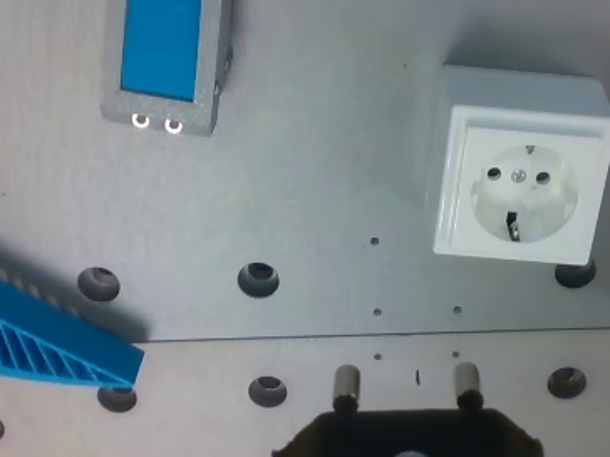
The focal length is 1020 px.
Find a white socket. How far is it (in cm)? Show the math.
Position in the image: (530, 138)
Edge pixels: (515, 258), (531, 73)
Size in the image = sqrt((531 - 515)**2 + (258 - 73)**2) = 186 px
Real size ~ 7.3 cm
Depth = focal length * real size / size in the image = 1020 * 7.3 / 186 = 40.0 cm
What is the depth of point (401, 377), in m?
0.471
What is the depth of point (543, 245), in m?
0.386
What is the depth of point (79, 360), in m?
0.425
